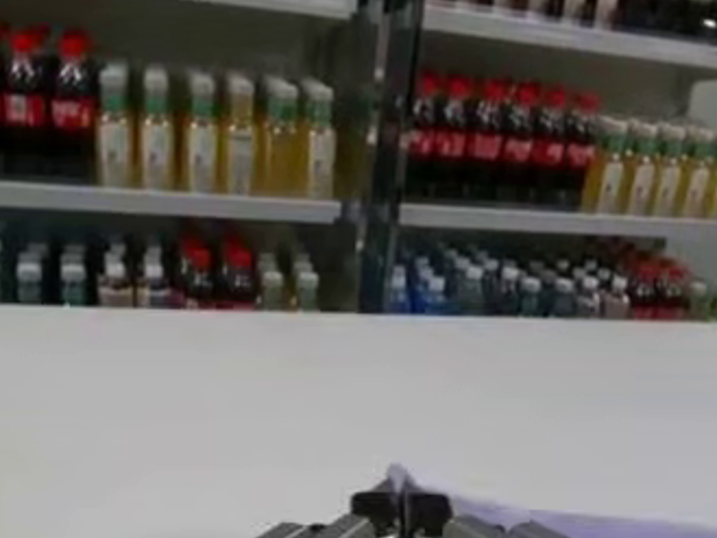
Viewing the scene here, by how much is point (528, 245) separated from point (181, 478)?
1.51 meters

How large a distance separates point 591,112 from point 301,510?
1321 mm

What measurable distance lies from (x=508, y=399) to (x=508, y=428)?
1.52 inches

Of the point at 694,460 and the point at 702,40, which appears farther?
the point at 702,40

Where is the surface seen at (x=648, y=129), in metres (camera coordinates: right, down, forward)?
(0.605, -0.288, 1.525)

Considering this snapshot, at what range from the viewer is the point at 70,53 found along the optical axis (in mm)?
1200

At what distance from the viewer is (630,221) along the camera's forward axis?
150.8 centimetres

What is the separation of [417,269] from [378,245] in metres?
0.30

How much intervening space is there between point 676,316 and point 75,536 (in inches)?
62.58

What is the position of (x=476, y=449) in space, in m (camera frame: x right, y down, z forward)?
(0.066, 0.101, 0.396)

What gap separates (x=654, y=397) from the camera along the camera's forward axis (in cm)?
48.8

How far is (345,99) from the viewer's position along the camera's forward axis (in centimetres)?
134.1

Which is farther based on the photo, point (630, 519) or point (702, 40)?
point (702, 40)

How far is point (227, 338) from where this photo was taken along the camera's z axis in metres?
0.50

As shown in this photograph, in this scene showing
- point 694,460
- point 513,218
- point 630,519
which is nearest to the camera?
point 630,519

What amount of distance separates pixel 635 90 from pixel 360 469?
1725mm

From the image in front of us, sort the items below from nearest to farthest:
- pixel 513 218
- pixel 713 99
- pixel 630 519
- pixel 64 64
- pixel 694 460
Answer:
1. pixel 630 519
2. pixel 694 460
3. pixel 64 64
4. pixel 513 218
5. pixel 713 99

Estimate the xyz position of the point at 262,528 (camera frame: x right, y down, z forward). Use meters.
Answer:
(-0.043, 0.115, 0.310)

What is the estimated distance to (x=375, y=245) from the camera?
4.255ft

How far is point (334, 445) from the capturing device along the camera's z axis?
0.38 meters

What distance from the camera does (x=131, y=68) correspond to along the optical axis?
1357mm

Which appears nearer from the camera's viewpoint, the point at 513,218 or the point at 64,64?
the point at 64,64

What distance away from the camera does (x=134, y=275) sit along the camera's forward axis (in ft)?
4.39
